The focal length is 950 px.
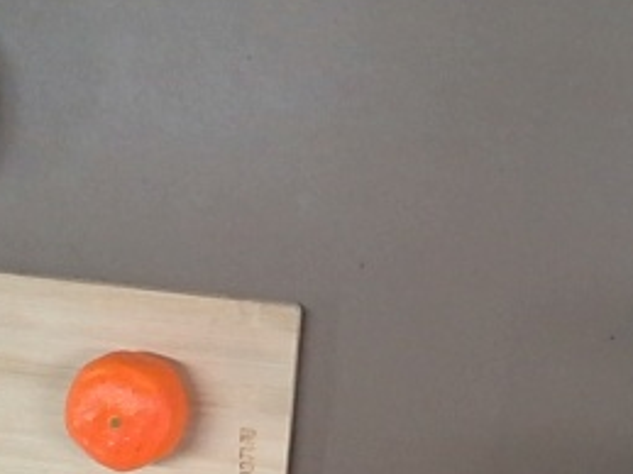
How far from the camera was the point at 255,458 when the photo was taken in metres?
0.62

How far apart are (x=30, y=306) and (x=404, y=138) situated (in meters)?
0.27

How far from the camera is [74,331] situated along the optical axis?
0.63 metres

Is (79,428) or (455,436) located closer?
(79,428)

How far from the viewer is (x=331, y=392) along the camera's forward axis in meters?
0.62

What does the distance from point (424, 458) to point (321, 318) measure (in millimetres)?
115

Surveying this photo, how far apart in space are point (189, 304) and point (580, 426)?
26.6cm

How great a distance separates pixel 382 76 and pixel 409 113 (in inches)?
1.10

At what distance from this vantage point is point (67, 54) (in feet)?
2.06

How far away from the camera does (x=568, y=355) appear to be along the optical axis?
0.60 metres

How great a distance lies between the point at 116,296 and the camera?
2.037 ft

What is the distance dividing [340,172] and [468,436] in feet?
0.62

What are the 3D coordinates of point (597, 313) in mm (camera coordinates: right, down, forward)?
(180, 50, 597)

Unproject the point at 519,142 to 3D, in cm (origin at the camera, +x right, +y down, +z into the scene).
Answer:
(12.7, -5.7, 59.8)

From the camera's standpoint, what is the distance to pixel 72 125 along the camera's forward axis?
630 mm

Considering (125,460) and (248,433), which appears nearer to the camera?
(125,460)

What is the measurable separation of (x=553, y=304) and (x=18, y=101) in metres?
0.37

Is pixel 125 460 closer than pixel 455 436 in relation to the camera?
Yes

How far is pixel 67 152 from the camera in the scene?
631 millimetres

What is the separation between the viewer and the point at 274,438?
2.016ft

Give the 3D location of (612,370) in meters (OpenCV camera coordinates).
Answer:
(0.191, 0.086, 0.598)
